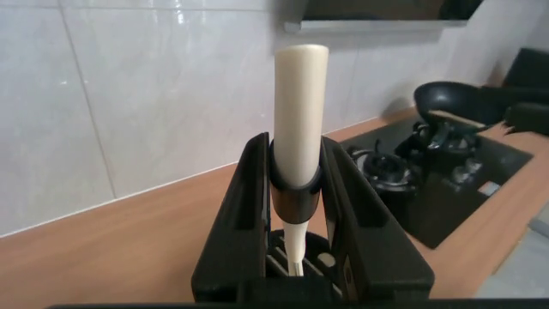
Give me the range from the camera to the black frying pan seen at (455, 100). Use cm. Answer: Close to 104.5 cm.
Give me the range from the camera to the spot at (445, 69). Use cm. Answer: Close to 130.5 cm.
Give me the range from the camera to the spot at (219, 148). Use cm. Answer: Close to 76.8 cm.
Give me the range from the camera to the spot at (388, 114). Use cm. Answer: Close to 122.3 cm.
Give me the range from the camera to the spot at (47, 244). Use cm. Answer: Close to 51.4 cm.
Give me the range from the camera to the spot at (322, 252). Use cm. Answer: Close to 31.0 cm.
